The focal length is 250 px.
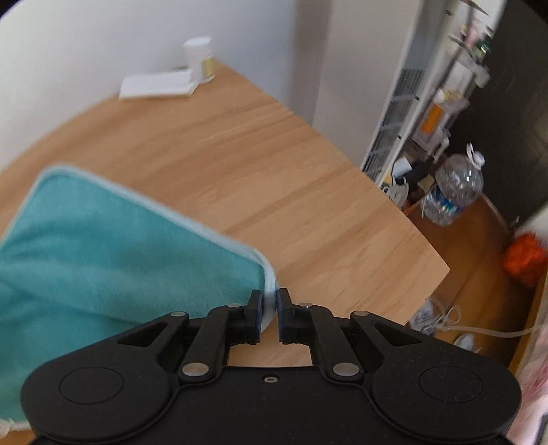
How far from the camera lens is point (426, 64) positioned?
10.96 inches

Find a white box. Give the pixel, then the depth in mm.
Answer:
(158, 86), 284 mm

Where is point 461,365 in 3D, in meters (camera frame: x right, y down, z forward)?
(0.052, 0.035, 0.049)

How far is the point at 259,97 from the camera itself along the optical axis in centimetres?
28.7

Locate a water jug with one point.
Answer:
(456, 188)

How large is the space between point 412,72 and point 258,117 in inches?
9.90

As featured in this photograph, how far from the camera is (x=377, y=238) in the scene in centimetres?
20.2

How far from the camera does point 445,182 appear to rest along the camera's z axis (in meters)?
1.035

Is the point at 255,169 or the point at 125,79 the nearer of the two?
the point at 255,169

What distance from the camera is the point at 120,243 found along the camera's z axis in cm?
18.2

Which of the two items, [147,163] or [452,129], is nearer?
[147,163]

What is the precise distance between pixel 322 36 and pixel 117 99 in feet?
1.517

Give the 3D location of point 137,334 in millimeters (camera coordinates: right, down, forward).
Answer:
(-42, 32, 72)

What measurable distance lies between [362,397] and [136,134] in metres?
0.296

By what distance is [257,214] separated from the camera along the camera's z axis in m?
0.203

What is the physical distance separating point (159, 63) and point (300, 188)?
338mm

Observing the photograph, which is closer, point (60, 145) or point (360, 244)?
point (360, 244)

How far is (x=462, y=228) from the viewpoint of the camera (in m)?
1.249

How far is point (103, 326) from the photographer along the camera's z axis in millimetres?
141
